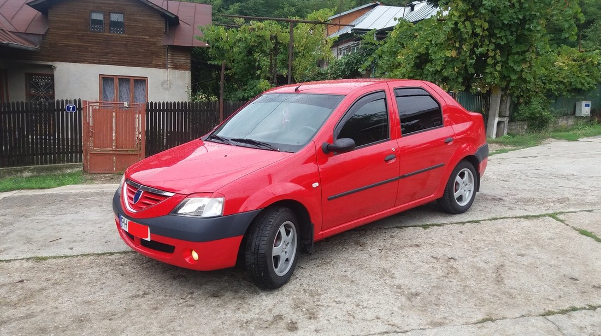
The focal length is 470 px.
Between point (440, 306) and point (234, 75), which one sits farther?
point (234, 75)

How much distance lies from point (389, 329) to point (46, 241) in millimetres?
3846

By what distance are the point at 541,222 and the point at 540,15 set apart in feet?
28.2

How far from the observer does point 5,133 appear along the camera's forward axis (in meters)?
9.52

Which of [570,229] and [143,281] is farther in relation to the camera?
[570,229]

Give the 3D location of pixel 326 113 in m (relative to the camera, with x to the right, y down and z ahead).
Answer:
(0.25, -0.51, 4.35)

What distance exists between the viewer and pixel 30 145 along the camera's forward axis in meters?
9.67

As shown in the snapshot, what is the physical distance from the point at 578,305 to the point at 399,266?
139 cm

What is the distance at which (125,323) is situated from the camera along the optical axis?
3.31 meters

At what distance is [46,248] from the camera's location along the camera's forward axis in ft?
15.9

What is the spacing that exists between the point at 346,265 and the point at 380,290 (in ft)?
1.76

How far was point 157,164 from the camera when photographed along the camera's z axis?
13.6 feet

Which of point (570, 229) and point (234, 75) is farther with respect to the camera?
point (234, 75)

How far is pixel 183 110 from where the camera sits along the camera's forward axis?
36.0ft

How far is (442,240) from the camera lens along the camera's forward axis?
4.82 metres

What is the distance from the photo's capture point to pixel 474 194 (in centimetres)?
581

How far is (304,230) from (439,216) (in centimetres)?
224

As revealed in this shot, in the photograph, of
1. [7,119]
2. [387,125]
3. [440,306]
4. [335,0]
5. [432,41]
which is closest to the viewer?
[440,306]

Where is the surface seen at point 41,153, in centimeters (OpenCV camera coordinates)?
(-540, -30, 978)

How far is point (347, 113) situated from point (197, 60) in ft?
53.9

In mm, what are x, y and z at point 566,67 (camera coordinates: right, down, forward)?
(8651, -3272, 15266)

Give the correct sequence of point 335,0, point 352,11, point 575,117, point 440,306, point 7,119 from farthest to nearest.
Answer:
point 335,0
point 352,11
point 575,117
point 7,119
point 440,306

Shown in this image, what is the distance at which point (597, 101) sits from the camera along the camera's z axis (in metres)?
16.5
